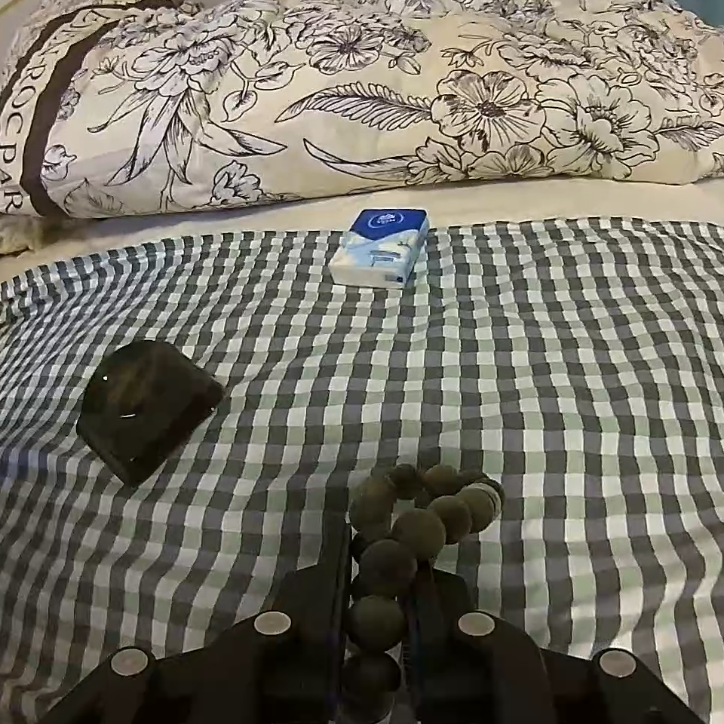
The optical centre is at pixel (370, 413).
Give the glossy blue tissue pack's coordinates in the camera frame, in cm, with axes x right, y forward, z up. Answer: 0.4, 29.9, 11.0
